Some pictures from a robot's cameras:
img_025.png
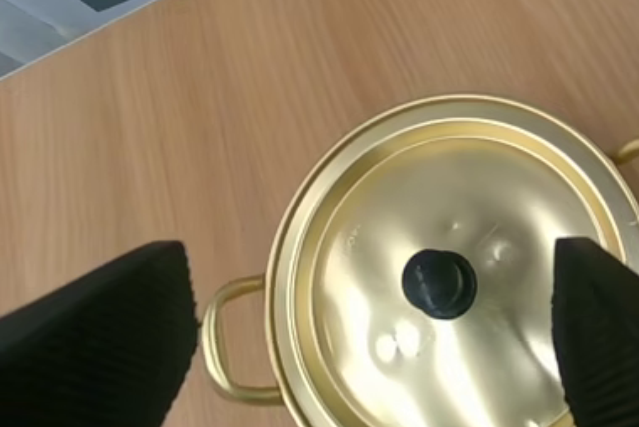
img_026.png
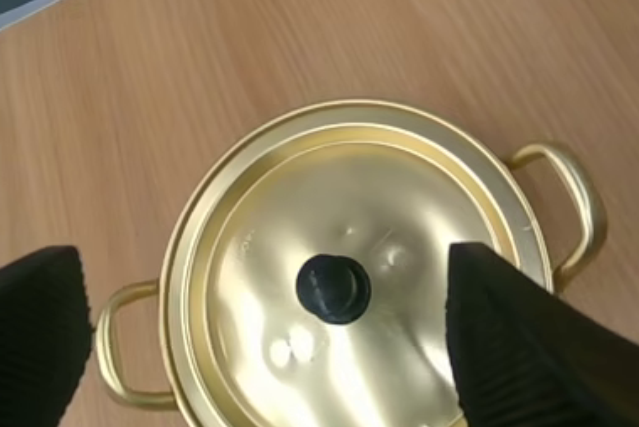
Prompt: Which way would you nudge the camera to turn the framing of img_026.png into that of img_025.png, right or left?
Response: Left

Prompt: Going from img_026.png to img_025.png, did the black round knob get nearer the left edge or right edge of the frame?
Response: Right edge

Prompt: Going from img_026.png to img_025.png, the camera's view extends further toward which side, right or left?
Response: Left

